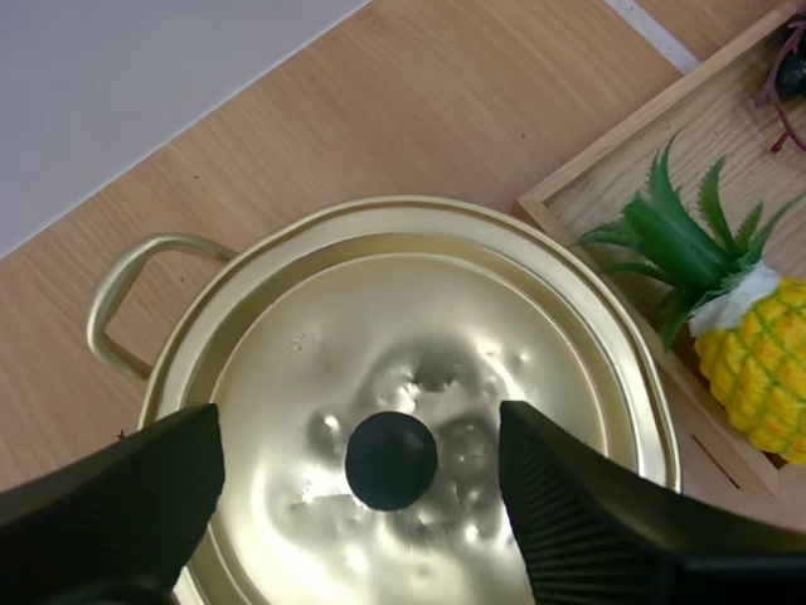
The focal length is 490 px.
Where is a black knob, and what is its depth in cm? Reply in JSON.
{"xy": [392, 460], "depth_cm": 12.9}
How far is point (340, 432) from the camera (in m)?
0.15
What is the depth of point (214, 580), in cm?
15.3
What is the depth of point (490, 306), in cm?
16.4
